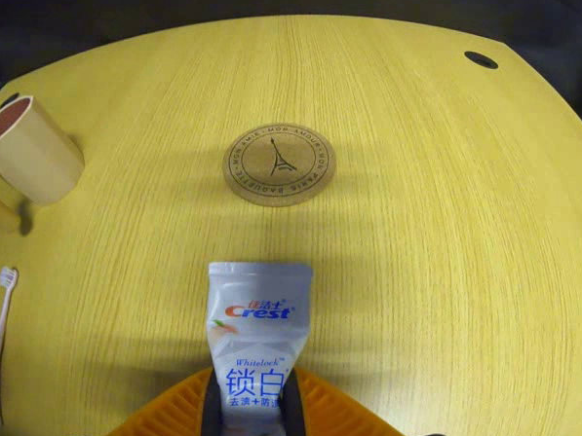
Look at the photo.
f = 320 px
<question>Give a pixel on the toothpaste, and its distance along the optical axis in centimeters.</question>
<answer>(256, 337), 11.9 centimeters</answer>
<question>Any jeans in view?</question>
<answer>no</answer>
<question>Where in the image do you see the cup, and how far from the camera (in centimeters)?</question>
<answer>(29, 152), 19.6 centimeters</answer>
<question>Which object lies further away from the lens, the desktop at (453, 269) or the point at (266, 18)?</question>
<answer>the point at (266, 18)</answer>
